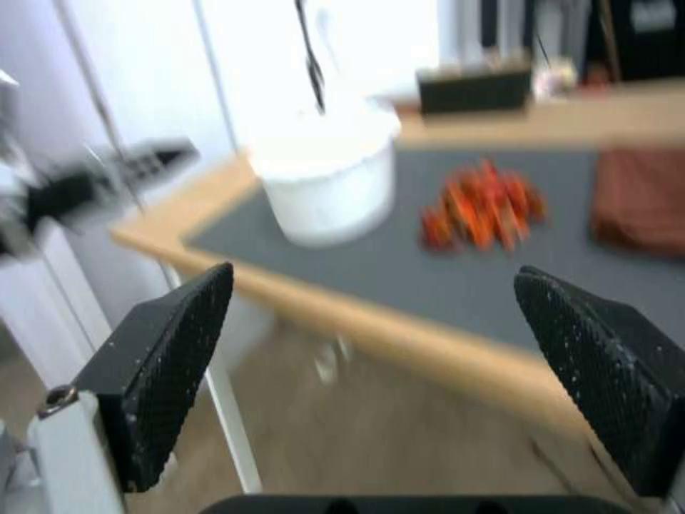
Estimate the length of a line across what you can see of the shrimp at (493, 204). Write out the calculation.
Real span ≈ 14.5 cm
Opposite edges: (430, 206), (545, 204)
Span in the image = √((545 - 430)² + (206 - 204)²) = 115 px
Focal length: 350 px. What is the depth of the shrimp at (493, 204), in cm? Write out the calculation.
Depth = focal length × real span / span in the image = 350 × 14.5 / 115 = 44.1 cm
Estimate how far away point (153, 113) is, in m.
1.128
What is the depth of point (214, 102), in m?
1.273
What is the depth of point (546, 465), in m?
0.959
